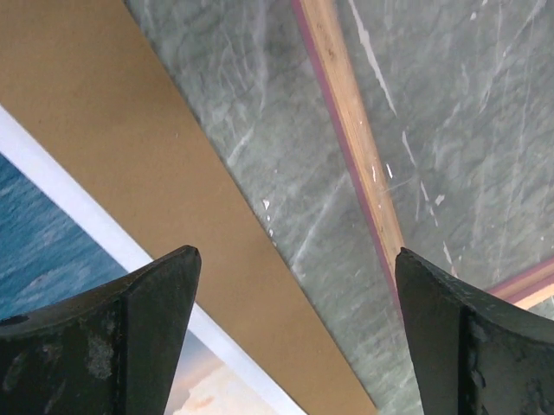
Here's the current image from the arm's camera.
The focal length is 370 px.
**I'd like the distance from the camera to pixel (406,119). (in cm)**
approximately 23.8 cm

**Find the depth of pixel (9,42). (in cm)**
approximately 18.5 cm

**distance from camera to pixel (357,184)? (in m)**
approximately 0.249 m

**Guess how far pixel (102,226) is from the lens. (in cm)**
approximately 22.5 cm

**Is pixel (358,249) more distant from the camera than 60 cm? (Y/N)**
N

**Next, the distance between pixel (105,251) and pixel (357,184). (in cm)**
approximately 16.2 cm

